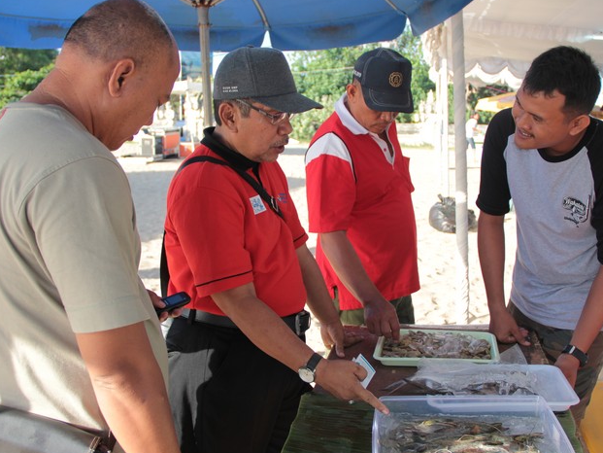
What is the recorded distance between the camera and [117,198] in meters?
1.06

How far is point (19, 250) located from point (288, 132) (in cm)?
92

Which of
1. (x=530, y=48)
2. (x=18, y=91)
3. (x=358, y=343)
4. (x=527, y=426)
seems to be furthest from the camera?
(x=18, y=91)

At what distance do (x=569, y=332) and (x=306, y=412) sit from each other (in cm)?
105

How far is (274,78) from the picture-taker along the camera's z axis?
1.68m

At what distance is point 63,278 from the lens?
103 cm

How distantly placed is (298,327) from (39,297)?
893mm

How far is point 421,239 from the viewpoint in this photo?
806cm

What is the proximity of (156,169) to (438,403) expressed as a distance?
15515 mm

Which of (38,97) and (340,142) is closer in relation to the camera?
(38,97)

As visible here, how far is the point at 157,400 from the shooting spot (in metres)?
1.12

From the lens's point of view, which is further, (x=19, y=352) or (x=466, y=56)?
(x=466, y=56)

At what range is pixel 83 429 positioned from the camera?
1.17 metres

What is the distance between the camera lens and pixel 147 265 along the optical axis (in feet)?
22.1

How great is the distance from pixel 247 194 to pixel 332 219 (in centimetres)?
67

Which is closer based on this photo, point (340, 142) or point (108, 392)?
point (108, 392)

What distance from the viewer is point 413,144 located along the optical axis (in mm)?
25252

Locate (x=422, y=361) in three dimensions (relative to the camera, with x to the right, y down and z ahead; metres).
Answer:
(0.37, 0.41, 1.75)

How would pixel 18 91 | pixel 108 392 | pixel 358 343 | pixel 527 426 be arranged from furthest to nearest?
1. pixel 18 91
2. pixel 358 343
3. pixel 527 426
4. pixel 108 392

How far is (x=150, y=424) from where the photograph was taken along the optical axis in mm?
1113

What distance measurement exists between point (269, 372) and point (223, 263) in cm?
42

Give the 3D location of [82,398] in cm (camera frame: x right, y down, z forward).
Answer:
(-44, 34, 116)

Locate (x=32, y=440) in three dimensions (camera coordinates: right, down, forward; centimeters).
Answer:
(-52, 41, 111)
